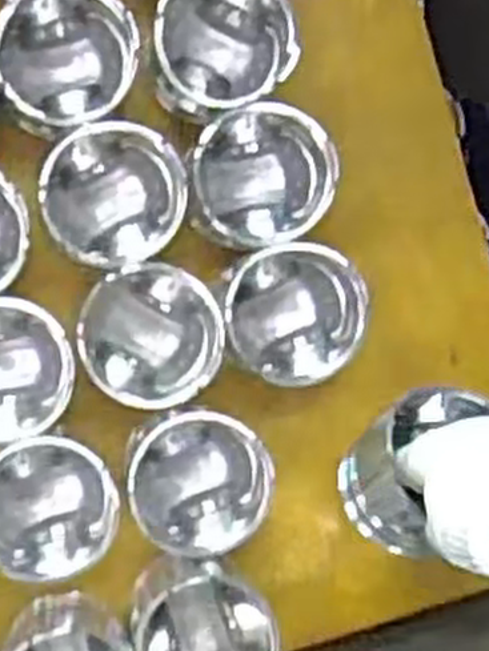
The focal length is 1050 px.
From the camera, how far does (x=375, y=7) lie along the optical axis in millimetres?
757

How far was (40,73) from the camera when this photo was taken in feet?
2.29

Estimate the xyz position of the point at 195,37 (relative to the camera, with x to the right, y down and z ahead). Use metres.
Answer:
(-0.034, -0.197, 0.710)

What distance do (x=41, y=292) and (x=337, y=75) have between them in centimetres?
26.6

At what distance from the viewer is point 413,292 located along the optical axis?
77.6 cm

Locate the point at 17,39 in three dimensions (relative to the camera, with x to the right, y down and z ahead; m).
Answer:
(-0.151, -0.192, 0.684)

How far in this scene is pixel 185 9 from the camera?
702 mm

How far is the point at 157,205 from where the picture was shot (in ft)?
2.31

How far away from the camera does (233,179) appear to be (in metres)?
0.73

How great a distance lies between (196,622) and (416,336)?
0.840ft

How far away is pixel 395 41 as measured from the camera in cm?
76.0

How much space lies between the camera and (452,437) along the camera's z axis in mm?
592

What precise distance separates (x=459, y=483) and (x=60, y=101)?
0.34 meters

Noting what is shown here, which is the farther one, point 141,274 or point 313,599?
point 313,599

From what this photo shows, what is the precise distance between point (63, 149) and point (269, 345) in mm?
191

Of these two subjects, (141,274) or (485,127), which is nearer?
(141,274)

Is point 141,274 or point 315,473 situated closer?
point 141,274

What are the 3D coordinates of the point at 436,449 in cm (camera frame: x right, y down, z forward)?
(10.2, 6.6, 58.0)

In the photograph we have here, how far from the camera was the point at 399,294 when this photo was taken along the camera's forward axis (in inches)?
30.57

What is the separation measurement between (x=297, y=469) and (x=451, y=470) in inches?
8.67

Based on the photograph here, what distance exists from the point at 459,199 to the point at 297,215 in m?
0.14
